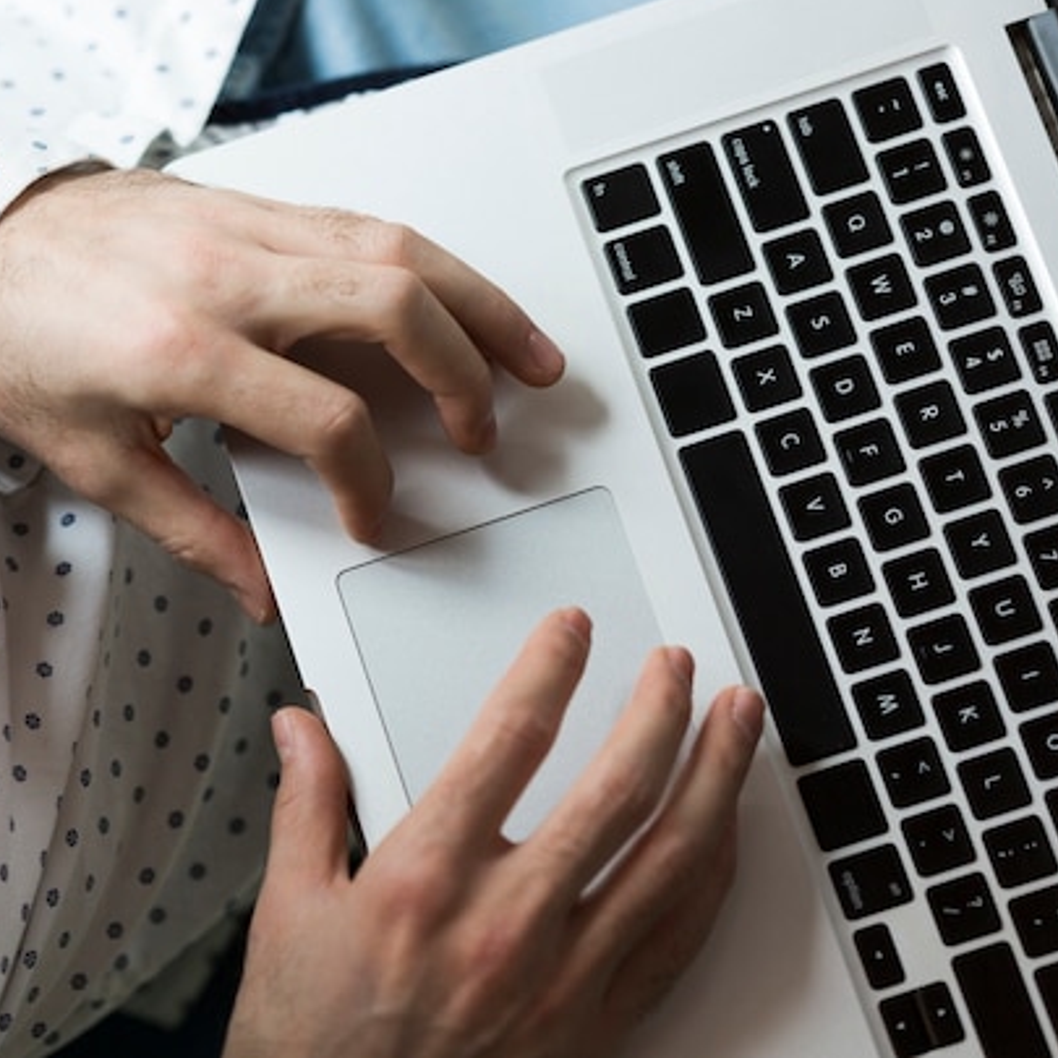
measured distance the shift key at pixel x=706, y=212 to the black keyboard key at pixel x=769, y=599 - 10.8 cm
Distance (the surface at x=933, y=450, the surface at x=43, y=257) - 25.4 cm
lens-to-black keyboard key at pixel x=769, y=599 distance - 70.0 cm
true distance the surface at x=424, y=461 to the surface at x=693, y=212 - 10.1 cm
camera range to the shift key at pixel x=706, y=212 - 70.9 cm
